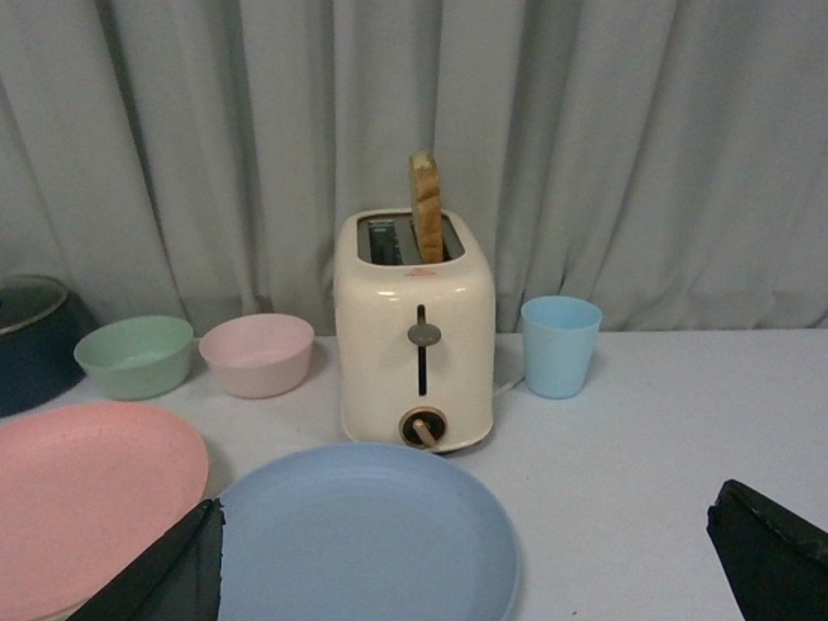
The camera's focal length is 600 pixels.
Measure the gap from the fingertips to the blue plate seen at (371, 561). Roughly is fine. Estimated at 34cm.
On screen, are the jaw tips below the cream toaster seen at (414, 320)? Yes.
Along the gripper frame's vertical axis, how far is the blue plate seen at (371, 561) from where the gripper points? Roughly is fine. Move 26cm down.
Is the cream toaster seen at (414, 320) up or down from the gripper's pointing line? The gripper should go down.
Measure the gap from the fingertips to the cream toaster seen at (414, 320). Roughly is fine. Estimated at 35cm.
